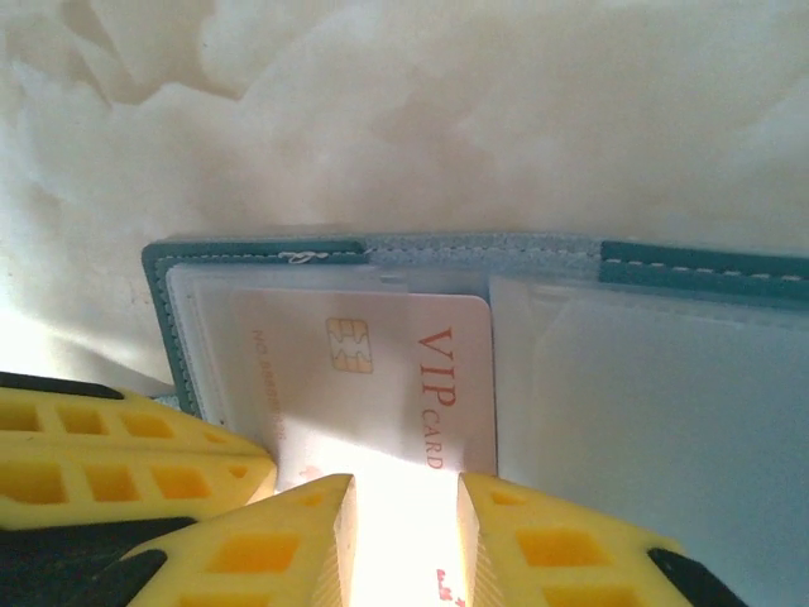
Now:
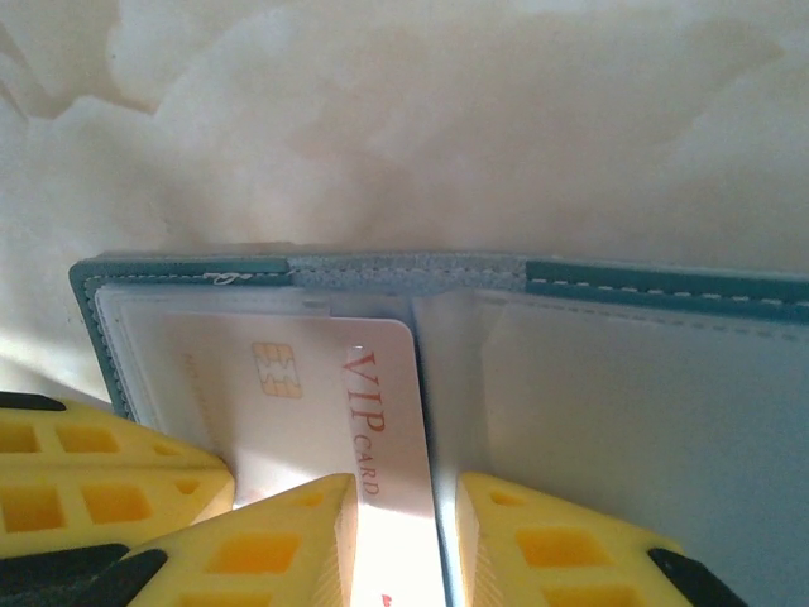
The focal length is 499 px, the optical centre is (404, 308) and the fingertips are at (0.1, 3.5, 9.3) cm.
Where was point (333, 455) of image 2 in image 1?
[399, 430]
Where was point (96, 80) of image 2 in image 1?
[185, 67]
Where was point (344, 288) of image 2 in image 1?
[421, 266]
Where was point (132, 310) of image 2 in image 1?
[204, 287]
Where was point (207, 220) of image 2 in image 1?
[285, 202]
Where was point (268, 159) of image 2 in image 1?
[351, 144]
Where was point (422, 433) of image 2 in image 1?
[492, 407]
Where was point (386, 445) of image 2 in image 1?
[454, 420]
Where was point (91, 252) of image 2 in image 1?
[163, 233]
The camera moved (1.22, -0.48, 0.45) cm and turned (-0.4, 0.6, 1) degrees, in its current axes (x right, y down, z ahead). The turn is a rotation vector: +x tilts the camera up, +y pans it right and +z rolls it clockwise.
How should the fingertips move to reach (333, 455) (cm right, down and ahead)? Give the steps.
In image 1: (399, 430)
Lens distortion: small
Corrected for the turn = (399, 430) rotated by (0.4, -0.6, -1) degrees = (396, 426)
Disparity in x = 396 - 333 = 63 px
Pixels from centre = 396 - 404 = -8 px
Depth = (focal length × move right - pixels from centre × move ahead) / disparity = (499 × 1.22 - (-8) × 0.45) / 63 = (608.78 - (-3.6)) / 63 = 612.38 / 63 = 9.7 cm
Right of the camera = (x - centre x) × depth / focal length = (333 - 404) × 9.7 / 499 = -1.4 cm
Down from the camera = (y - centre y) × depth / focal length = (455 - 308) × 9.7 / 499 = 2.9 cm
Offset = (right, down, depth) - fingertips = (-1.4, 2.9, 9.7) - (0.1, 3.5, 9.3) = (-1.5, -0.6, 0.4) cm
Between the fingers? maybe
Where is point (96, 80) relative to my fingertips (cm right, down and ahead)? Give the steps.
In image 1: (185, 67)
Lens distortion: small
Corrected for the turn = (185, 67) rotated by (0.4, -0.6, -1) degrees = (174, 65)
Disparity in x = 174 - 96 = 78 px
Pixels from centre = 174 - 404 = -230 px
Depth = (focal length × move right - pixels from centre × move ahead) / disparity = (499 × 1.22 - (-230) × 0.45) / 78 = (608.78 - (-103.5)) / 78 = 712.28 / 78 = 9.1 cm
Right of the camera = (x - centre x) × depth / focal length = (96 - 404) × 9.1 / 499 = -5.6 cm
Down from the camera = (y - centre y) × depth / focal length = (80 - 308) × 9.1 / 499 = -4.2 cm
Offset = (right, down, depth) - fingertips = (-5.6, -4.2, 9.1) - (0.1, 3.5, 9.3) = (-5.7, -7.7, -0.2) cm
Between the fingers? no
